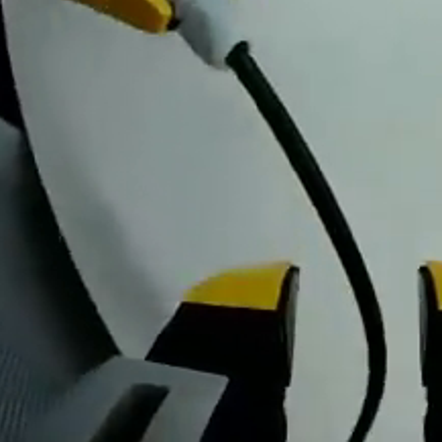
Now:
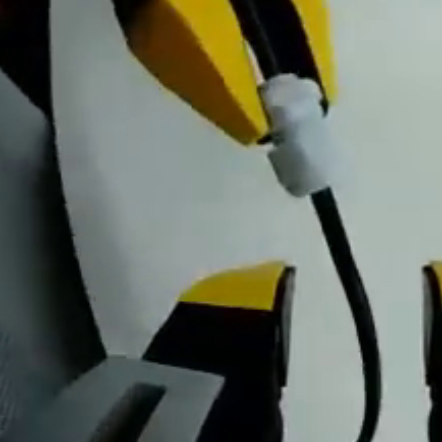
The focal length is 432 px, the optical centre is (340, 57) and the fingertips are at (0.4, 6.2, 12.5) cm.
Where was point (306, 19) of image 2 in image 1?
out of view
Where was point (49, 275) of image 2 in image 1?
[48, 282]
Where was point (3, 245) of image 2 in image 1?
out of view
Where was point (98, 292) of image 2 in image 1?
[101, 297]
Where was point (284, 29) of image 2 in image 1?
out of view
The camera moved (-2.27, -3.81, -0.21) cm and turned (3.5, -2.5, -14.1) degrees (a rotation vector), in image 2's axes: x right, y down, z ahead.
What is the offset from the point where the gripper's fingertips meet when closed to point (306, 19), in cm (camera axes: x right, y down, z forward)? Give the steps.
In image 1: out of view, so can't triangulate
Depth ≈ 13.3 cm
Right of the camera = (x - centre x) × depth / focal length = (306 - 340) × 13.3 / 432 = -1.0 cm
Down from the camera = (y - centre y) × depth / focal length = (19 - 57) × 13.3 / 432 = -1.2 cm
From the fingertips = (right, down, depth) - fingertips = (-1.0, -1.2, 13.3) - (0.4, 6.2, 12.5) = (-1.4, -7.4, 0.8) cm
Between the fingers? no
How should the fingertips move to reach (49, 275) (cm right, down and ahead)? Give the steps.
In image 1: (48, 282)
Lens distortion: too large to triangulate
Depth ≈ 22.2 cm
Right of the camera ≈ -20.3 cm
Down from the camera ≈ 15.3 cm
From the fingertips = (right, down, depth) - fingertips = (-20.3, 15.3, 22.2) - (0.4, 6.2, 12.5) = (-20.7, 9.1, 9.7) cm
Between the fingers? no
